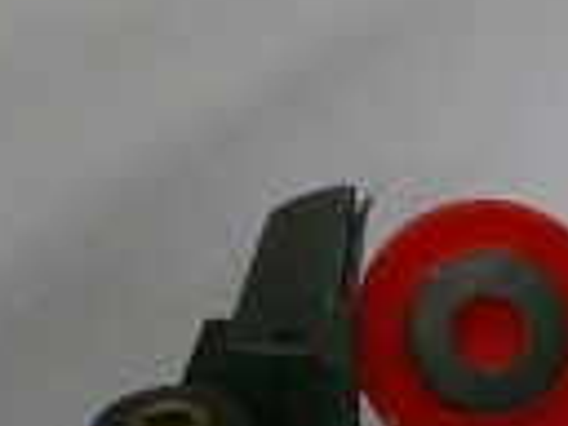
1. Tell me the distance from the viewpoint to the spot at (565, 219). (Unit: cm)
14.8 centimeters.
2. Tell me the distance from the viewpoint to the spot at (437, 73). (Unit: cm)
16.2 centimeters.
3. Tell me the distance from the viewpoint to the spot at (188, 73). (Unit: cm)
16.4 centimeters.
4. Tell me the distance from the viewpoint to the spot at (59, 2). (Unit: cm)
17.3 centimeters.
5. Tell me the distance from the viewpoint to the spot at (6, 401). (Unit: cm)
14.0 centimeters.
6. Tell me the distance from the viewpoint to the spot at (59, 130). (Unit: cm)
16.0 centimeters.
